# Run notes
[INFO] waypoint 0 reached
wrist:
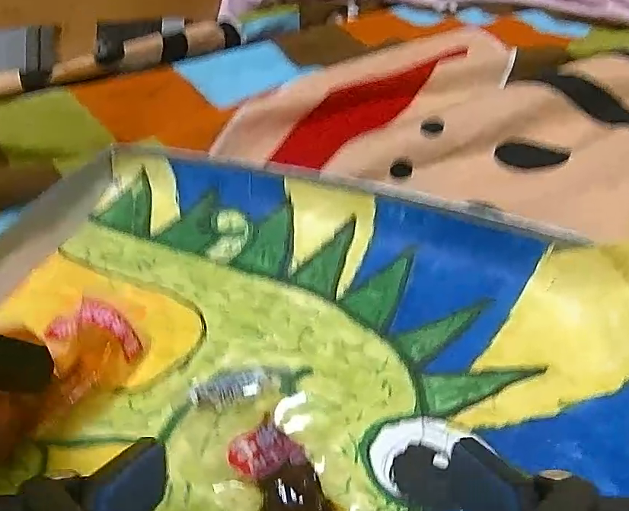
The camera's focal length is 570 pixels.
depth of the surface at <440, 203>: 12.0 inches
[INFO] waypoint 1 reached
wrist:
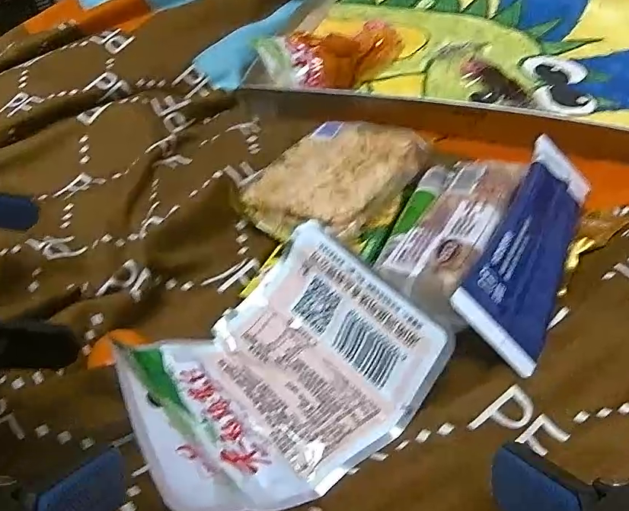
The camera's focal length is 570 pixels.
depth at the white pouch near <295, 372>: 9.2 inches
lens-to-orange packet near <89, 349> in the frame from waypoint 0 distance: 8.9 inches
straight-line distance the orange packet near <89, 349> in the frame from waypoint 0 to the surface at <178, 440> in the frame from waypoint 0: 2.2 inches
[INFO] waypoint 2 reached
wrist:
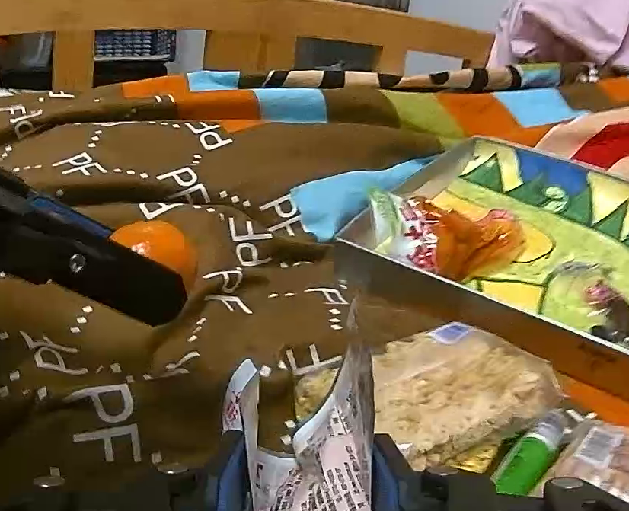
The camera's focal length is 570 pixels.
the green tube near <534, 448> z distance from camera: 8.7 inches
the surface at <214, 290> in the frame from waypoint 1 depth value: 11.3 inches
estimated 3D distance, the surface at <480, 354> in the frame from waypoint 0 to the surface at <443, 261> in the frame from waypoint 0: 2.4 inches
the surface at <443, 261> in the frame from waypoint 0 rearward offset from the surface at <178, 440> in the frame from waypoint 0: 3.4 inches
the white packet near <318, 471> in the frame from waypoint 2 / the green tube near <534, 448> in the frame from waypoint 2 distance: 5.2 inches
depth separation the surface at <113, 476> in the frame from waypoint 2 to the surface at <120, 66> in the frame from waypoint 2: 72.4 inches
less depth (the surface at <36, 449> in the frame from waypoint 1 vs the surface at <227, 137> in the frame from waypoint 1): the surface at <36, 449> in the frame from waypoint 1
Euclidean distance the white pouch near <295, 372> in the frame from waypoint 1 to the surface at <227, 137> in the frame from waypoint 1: 7.7 inches
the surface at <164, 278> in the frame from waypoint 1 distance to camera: 11.7 inches
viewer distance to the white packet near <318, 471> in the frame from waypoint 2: 5.2 inches
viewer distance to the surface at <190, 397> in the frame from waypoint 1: 8.7 inches
